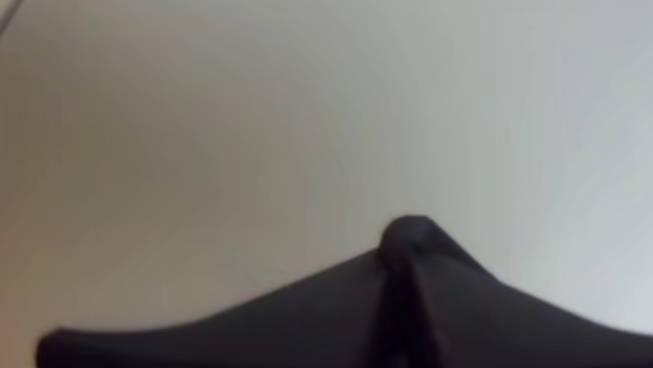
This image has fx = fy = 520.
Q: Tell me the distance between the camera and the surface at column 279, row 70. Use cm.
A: It's roughly 65.0 centimetres from the lens.
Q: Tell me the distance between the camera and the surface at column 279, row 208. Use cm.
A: It's roughly 64.0 centimetres from the lens.
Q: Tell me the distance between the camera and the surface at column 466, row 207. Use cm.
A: It's roughly 62.5 centimetres from the lens.
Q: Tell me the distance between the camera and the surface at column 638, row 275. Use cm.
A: It's roughly 60.4 centimetres from the lens.
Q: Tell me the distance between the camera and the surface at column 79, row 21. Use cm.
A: It's roughly 67.8 centimetres from the lens.
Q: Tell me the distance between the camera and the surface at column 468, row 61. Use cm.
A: It's roughly 63.3 centimetres from the lens.
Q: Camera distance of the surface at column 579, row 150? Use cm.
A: Maybe 61.7 centimetres.
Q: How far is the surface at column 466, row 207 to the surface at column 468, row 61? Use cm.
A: The distance is about 18.7 centimetres.
